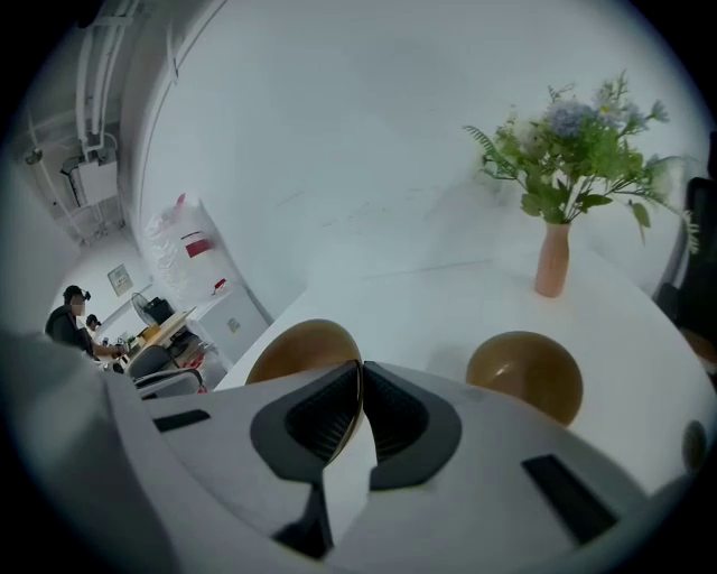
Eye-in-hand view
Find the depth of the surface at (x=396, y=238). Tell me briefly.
The camera sees the surface at (x=396, y=238) at a depth of 0.428 metres.
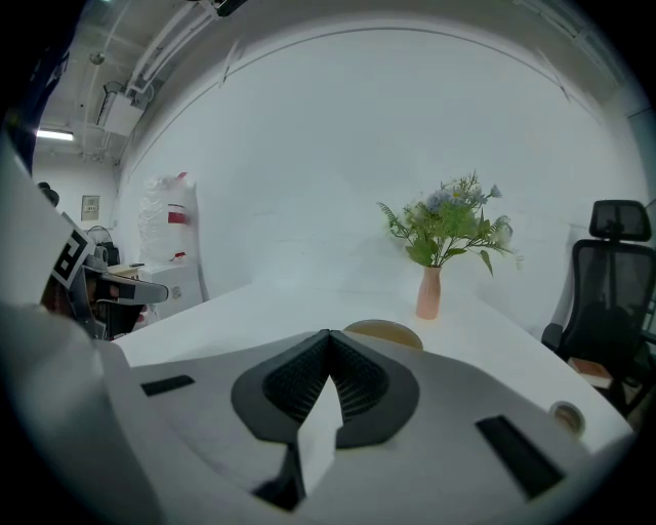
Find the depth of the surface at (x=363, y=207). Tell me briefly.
The camera sees the surface at (x=363, y=207) at a depth of 0.507 metres.
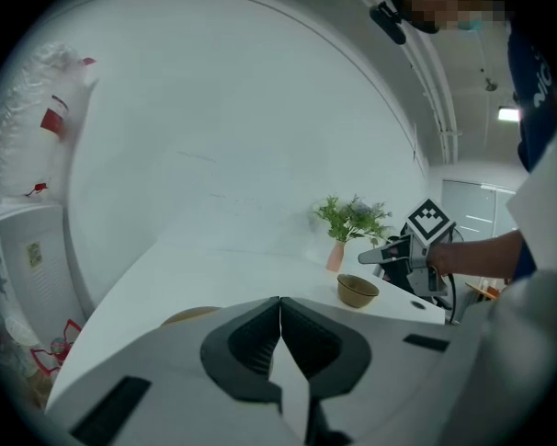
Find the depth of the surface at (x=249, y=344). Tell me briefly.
The camera sees the surface at (x=249, y=344) at a depth of 0.062 metres.
